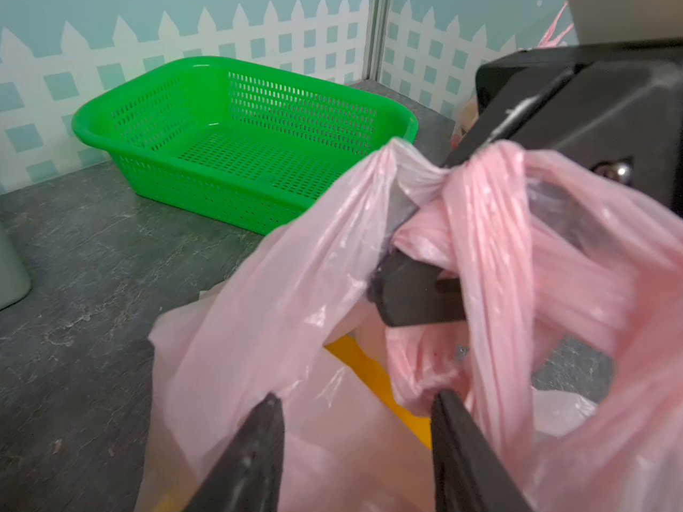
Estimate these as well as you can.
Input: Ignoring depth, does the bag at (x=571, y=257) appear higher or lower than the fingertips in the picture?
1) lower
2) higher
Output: 2
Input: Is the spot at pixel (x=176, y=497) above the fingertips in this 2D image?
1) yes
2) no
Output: 2
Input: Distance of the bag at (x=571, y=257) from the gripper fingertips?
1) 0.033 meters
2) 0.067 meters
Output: 2
